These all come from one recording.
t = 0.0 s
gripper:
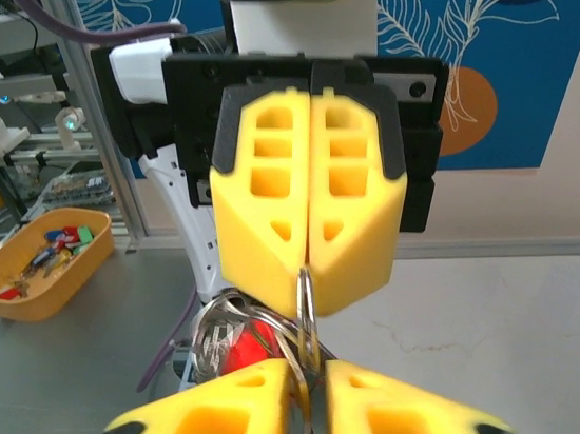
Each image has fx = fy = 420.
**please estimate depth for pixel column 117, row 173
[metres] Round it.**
0.78 meters

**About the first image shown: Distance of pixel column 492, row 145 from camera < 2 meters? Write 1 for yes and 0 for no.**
1

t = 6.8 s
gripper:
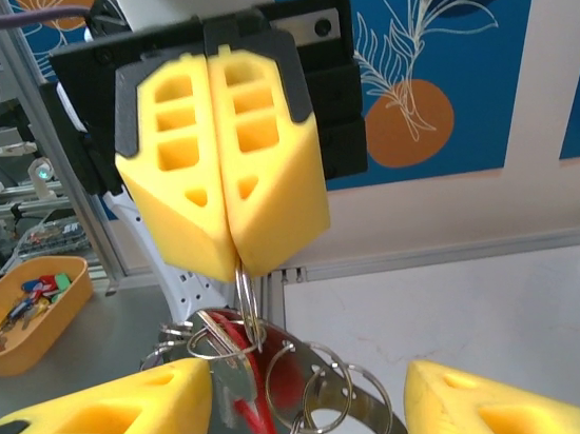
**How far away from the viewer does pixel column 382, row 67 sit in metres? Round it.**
0.67 meters

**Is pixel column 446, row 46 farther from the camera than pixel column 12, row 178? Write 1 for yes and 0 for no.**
0

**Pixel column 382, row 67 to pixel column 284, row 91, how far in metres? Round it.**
0.62 meters

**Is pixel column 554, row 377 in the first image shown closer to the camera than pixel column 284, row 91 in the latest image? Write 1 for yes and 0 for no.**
0

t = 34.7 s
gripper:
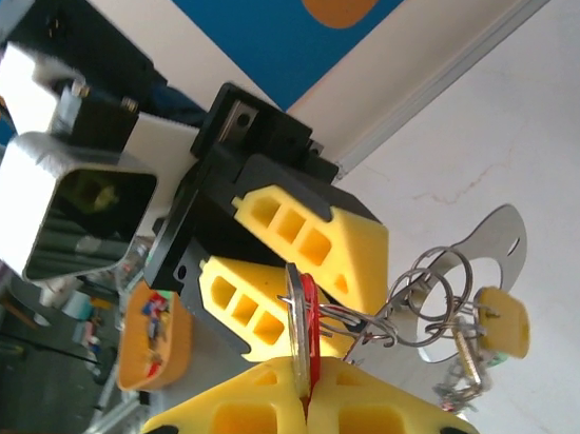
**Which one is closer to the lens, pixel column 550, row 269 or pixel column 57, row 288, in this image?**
pixel column 550, row 269

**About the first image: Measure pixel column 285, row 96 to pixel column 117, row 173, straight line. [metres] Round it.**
0.73 meters

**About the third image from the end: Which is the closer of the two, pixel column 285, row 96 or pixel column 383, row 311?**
pixel column 285, row 96

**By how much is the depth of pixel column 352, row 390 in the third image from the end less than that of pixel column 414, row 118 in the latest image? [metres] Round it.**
0.68 meters

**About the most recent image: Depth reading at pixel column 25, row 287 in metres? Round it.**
1.39 meters

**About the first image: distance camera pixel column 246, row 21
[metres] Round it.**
0.15 meters

